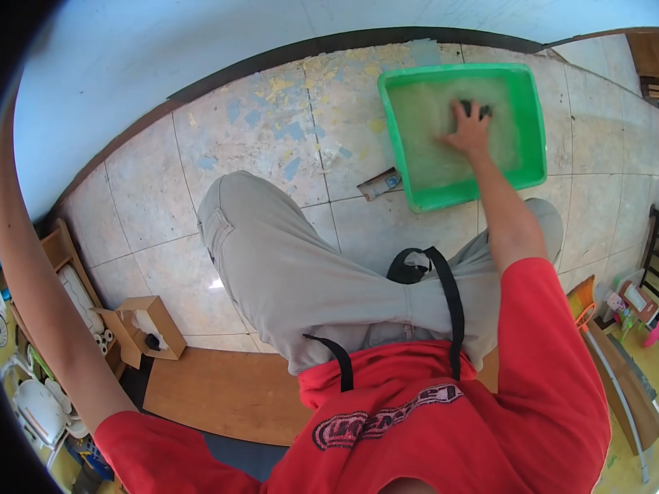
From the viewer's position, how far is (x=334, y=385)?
38.1 centimetres

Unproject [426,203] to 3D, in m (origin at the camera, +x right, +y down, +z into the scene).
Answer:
(0.205, -0.096, 0.510)

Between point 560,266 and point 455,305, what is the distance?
73.6 cm

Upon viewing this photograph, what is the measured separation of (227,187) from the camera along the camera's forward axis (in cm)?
32.0

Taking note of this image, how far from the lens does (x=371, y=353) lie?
0.371 metres

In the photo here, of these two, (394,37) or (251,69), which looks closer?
(394,37)

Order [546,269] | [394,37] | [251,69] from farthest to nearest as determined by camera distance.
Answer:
[251,69] > [394,37] > [546,269]

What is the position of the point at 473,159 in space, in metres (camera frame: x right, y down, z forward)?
(0.271, -0.173, 0.410)

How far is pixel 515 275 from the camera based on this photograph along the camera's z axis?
224mm

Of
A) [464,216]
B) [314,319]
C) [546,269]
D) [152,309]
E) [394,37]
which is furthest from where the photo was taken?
[152,309]

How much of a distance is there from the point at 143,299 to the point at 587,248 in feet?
5.936

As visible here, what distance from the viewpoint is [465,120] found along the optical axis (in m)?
0.458

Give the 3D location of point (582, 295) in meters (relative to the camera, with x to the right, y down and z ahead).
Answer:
(1.105, 0.221, 0.679)

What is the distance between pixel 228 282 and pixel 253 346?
65.3cm

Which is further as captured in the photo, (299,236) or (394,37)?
(394,37)

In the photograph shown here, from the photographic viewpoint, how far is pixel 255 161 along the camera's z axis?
61.1 centimetres

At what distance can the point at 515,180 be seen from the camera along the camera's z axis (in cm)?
52.4

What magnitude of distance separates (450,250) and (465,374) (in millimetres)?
380

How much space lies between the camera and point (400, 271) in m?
0.667

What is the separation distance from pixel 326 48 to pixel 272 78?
150mm

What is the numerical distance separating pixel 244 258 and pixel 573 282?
1204 millimetres

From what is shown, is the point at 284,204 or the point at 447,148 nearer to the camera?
the point at 284,204

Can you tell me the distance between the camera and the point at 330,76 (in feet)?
1.666
